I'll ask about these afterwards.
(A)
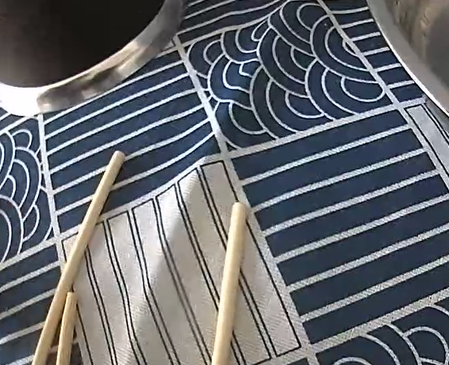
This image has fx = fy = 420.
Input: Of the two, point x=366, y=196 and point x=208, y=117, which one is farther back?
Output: point x=208, y=117
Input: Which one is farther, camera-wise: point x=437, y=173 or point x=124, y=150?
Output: point x=124, y=150
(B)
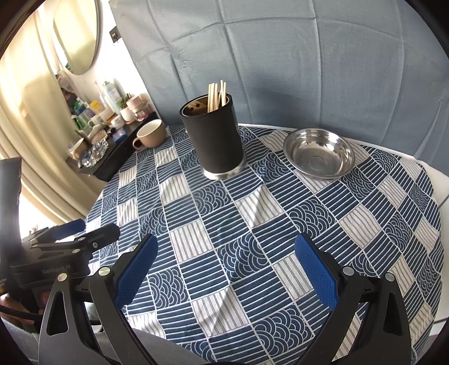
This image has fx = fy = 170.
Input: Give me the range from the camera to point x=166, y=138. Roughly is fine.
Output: 56 cm
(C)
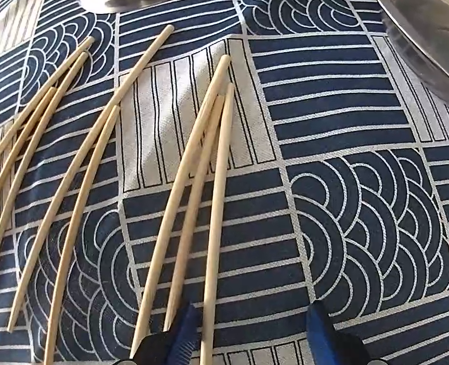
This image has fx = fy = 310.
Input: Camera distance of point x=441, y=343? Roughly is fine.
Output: 10 cm
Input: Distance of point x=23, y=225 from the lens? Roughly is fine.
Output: 14 cm
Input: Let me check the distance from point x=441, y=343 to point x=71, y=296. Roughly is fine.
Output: 18 cm
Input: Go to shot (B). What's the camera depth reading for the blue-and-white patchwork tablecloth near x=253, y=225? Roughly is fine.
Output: 31 cm
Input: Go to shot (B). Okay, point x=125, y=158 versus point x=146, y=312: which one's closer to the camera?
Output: point x=146, y=312
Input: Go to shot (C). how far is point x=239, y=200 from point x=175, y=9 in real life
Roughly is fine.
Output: 13 cm
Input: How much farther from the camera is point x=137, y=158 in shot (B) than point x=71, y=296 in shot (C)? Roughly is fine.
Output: 42 cm
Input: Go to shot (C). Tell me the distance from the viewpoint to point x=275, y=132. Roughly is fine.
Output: 14 cm
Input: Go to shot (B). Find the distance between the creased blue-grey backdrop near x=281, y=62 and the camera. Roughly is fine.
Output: 30 cm
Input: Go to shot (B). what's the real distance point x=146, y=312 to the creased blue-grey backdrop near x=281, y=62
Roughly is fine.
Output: 58 cm
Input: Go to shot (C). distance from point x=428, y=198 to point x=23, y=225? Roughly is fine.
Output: 21 cm
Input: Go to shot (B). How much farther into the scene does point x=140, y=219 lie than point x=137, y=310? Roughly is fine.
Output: 14 cm
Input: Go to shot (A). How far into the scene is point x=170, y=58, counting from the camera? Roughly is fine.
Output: 19 cm
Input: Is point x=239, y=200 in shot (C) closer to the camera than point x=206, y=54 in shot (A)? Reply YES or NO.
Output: YES
